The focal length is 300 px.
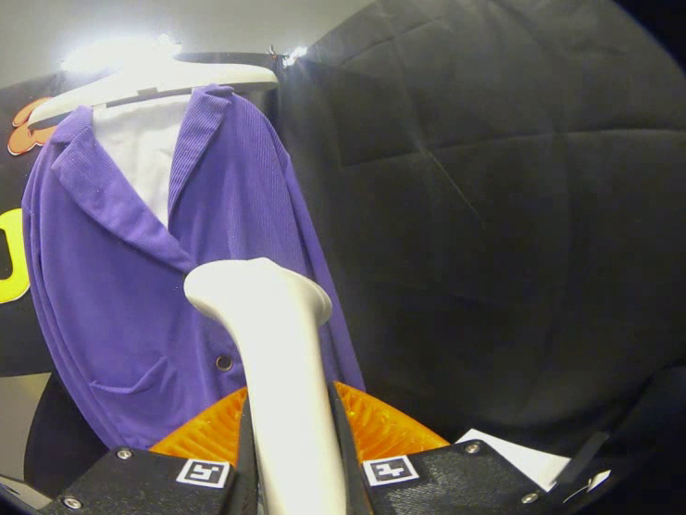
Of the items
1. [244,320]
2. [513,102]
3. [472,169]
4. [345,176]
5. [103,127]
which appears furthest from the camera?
[345,176]

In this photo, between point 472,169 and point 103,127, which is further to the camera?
point 472,169

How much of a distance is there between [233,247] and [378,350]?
2.494ft

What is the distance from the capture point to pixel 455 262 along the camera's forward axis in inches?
26.28

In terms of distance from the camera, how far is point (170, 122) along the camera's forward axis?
0.305 meters

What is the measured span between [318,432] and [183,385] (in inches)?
12.08

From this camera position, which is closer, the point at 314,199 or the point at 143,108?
the point at 143,108

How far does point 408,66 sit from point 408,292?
0.688 metres

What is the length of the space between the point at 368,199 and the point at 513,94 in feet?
1.748

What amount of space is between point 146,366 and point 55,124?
41.9 cm

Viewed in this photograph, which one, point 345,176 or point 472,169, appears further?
point 345,176

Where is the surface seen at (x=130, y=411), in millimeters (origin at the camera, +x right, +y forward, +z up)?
(-261, 270, -234)

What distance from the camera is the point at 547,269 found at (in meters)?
0.489

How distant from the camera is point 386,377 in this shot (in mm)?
941

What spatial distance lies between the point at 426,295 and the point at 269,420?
0.705 m

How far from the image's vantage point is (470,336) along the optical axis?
663mm

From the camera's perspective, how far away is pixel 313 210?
1113mm

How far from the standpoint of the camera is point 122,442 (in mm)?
258

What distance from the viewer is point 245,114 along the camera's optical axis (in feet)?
1.146

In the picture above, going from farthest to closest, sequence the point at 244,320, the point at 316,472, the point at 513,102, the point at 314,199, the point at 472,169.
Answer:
the point at 314,199
the point at 472,169
the point at 513,102
the point at 244,320
the point at 316,472

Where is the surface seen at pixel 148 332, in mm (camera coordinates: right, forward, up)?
(-224, 293, -103)

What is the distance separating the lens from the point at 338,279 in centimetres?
105.8

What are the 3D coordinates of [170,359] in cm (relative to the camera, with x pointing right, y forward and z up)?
(-20.4, 30.6, -14.5)
